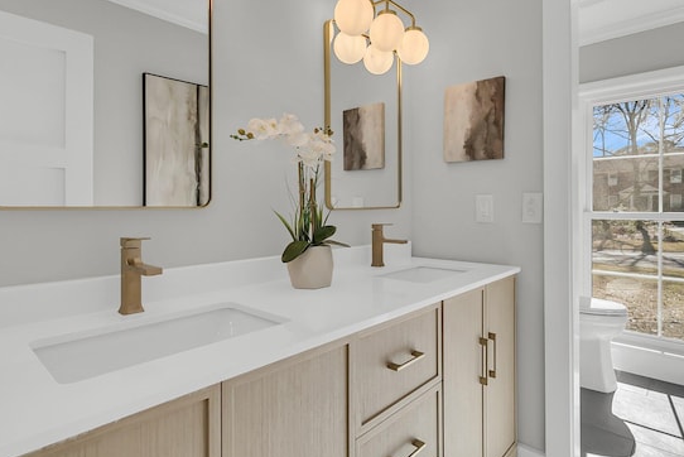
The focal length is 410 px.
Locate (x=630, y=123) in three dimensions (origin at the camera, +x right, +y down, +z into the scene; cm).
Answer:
(208, -76, 290)

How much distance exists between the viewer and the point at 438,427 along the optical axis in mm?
1216

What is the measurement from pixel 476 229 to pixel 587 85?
1.90m

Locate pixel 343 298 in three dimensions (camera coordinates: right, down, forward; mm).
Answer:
(6, 192, 1122)

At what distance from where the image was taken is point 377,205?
1886 mm

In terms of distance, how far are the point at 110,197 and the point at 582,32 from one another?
10.6ft

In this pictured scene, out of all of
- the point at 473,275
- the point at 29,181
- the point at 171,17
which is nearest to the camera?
the point at 29,181

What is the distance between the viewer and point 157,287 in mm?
1135

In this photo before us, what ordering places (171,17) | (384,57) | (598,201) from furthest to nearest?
(598,201)
(384,57)
(171,17)

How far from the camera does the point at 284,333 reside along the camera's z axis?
2.63 ft

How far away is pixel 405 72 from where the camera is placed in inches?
80.9

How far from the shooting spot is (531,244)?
5.53 ft

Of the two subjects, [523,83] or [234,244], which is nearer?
[234,244]

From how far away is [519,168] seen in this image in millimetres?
1714

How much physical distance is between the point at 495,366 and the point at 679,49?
8.28 feet

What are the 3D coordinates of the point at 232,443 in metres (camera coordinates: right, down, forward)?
(-0.18, 0.35, 0.67)

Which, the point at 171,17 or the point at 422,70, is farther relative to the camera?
the point at 422,70

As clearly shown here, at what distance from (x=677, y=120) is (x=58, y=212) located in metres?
3.48

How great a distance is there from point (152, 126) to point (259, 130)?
0.95ft

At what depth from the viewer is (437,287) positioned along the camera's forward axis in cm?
126

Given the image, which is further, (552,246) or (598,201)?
(598,201)

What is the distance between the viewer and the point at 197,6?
1215 millimetres

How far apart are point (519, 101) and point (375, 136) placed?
0.62m
